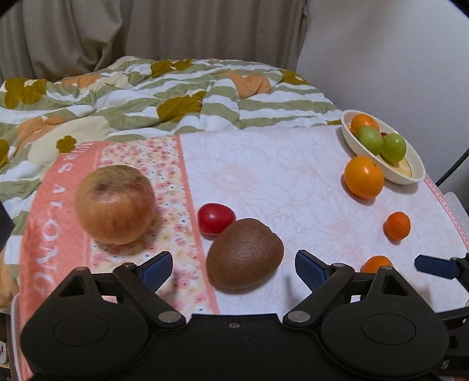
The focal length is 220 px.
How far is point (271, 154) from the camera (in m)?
0.287
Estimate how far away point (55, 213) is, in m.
0.176
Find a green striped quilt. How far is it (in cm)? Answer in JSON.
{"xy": [176, 97], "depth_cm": 70.7}
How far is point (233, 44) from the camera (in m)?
1.127
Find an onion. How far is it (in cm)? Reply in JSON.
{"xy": [115, 204], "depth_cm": 14.1}
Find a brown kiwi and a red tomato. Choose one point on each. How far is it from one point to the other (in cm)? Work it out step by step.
Brown kiwi: pixel (245, 253), depth ≈ 15.7 cm
Red tomato: pixel (216, 217), depth ≈ 18.8 cm
Gap in the image plane ≈ 3.4 cm
Depth gap = 18.8 − 15.7 = 3.1 cm
Total distance = √(gap in the image plane² + depth gap²) = √(3.4² + 3.1²) = 4.6 cm
